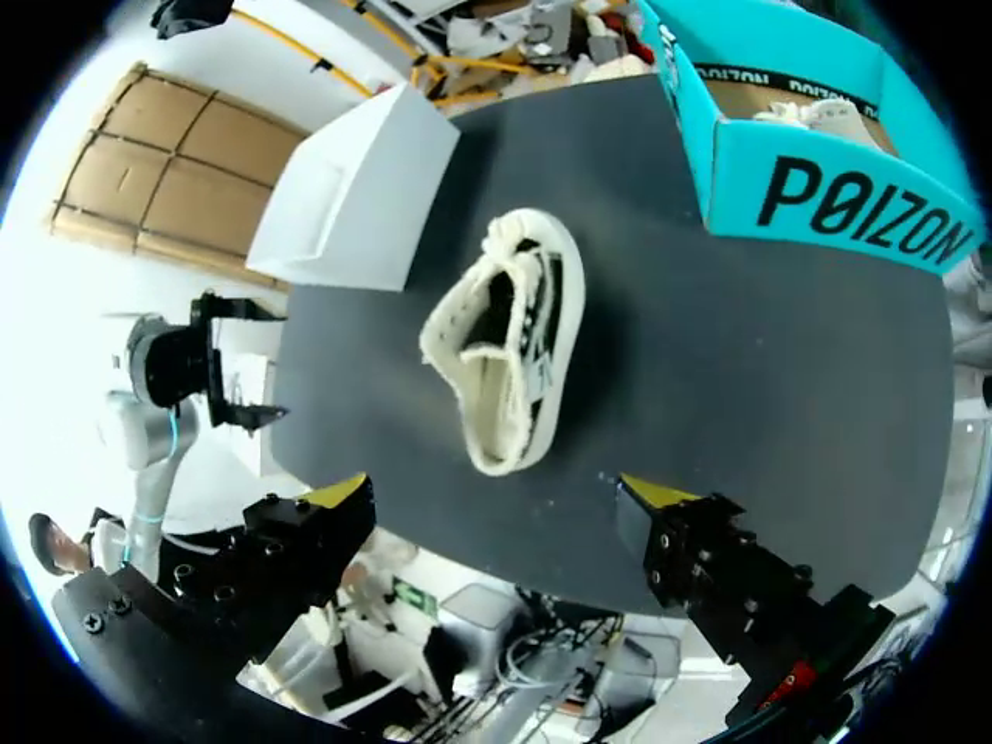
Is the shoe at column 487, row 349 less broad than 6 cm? No.
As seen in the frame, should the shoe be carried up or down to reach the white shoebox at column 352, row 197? Up.
